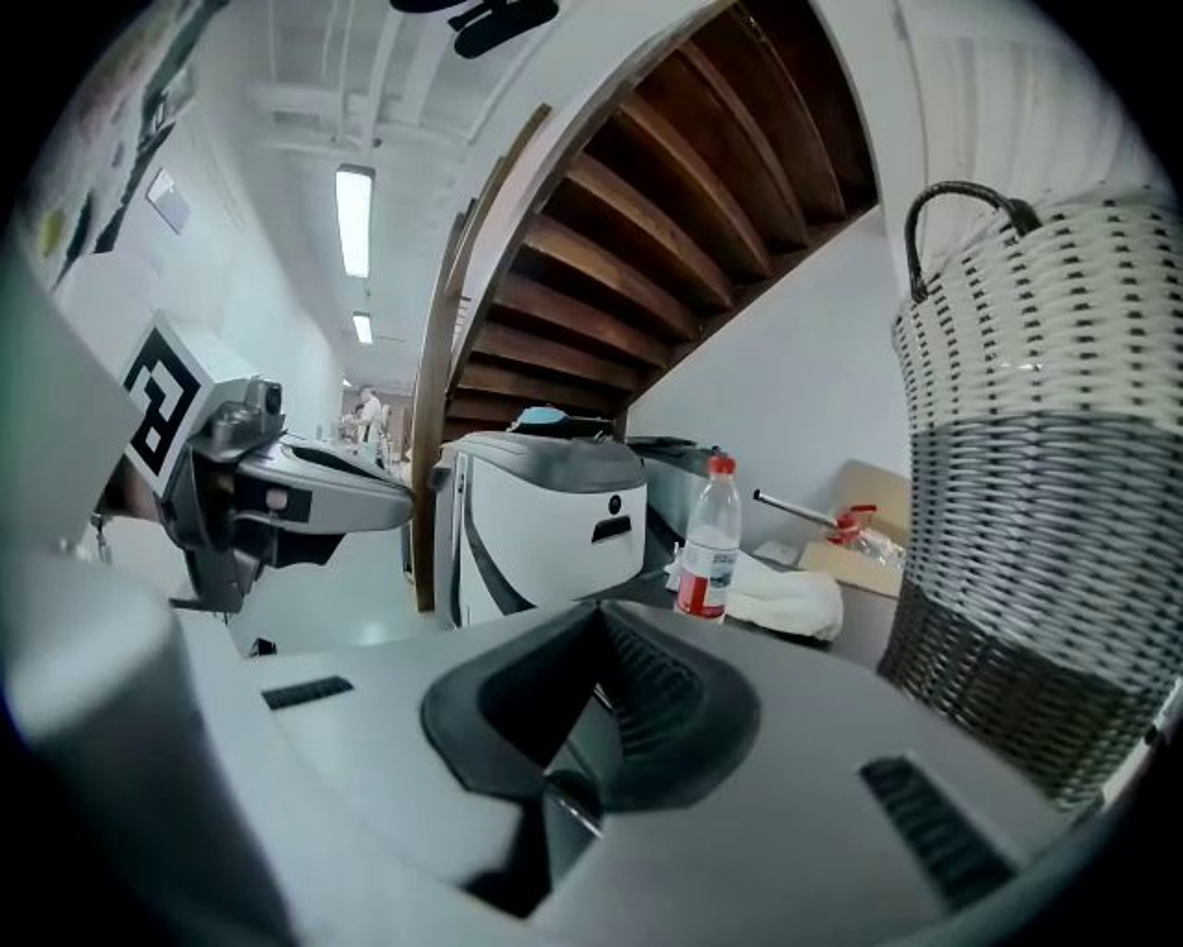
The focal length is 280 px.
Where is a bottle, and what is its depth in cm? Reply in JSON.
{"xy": [712, 533], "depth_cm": 29.8}
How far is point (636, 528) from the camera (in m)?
0.82
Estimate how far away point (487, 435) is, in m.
0.76
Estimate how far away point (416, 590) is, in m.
1.36
